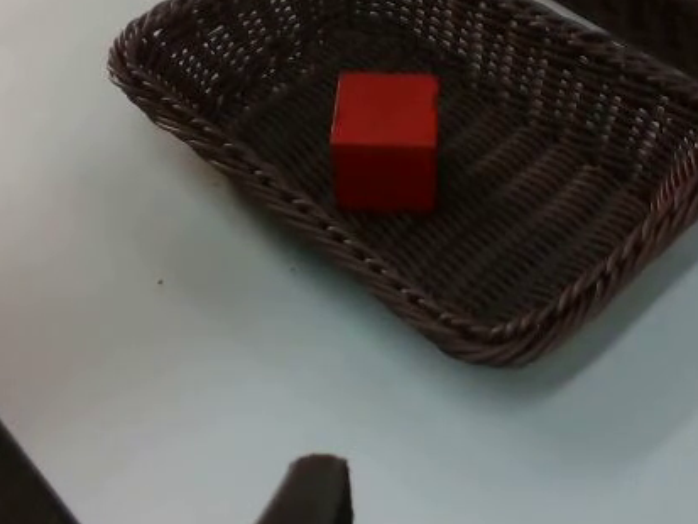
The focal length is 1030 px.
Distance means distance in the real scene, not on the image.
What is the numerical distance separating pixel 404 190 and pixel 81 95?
21.8 centimetres

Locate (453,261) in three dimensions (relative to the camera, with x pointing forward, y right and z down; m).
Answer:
(0.492, 0.050, 0.000)

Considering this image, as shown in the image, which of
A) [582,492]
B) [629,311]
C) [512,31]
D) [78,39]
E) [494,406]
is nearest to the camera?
[582,492]

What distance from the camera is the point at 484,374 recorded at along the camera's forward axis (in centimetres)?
45.9

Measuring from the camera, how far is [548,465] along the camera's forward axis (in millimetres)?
428

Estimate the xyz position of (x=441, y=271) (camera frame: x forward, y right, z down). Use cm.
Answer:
(48.7, 4.4, 0.4)

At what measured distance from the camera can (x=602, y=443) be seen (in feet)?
1.420

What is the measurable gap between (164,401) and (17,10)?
1.058ft

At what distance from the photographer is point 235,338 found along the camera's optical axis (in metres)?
0.480

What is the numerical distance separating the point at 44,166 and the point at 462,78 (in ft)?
0.766

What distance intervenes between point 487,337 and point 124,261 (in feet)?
0.670

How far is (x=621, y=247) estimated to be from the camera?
426mm

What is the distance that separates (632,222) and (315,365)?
0.171 metres

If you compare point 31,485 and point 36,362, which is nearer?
point 31,485

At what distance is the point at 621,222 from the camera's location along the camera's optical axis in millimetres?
500

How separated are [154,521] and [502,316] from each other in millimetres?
173

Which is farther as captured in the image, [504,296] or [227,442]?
[504,296]

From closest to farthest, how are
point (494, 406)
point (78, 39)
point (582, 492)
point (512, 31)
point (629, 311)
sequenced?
point (582, 492) < point (494, 406) < point (629, 311) < point (512, 31) < point (78, 39)

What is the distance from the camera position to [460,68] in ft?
1.898

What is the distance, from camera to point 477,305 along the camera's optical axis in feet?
1.546

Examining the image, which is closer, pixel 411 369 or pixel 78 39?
pixel 411 369

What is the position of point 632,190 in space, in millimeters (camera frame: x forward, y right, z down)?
(514, 143, -36)

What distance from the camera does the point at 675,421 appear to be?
0.438 metres
